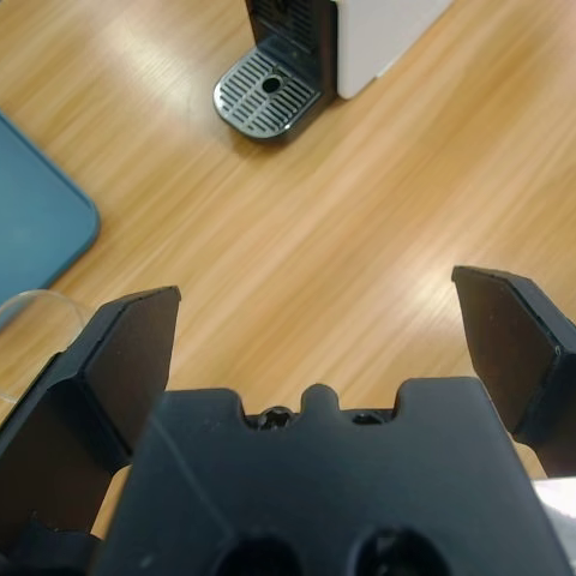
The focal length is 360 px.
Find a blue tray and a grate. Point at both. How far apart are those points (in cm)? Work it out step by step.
Blue tray: pixel (12, 222), depth ≈ 32.9 cm
Grate: pixel (261, 96), depth ≈ 31.6 cm
Offset in the image plane ≈ 25.9 cm
Depth offset = 32.9 - 31.6 = 1.3 cm
Total distance = sqrt(offset in the image plane^2 + depth offset^2) = sqrt(25.9^2 + 1.3^2) = 25.9 cm
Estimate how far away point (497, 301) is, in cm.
10.0
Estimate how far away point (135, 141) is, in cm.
34.1
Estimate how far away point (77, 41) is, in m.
0.369
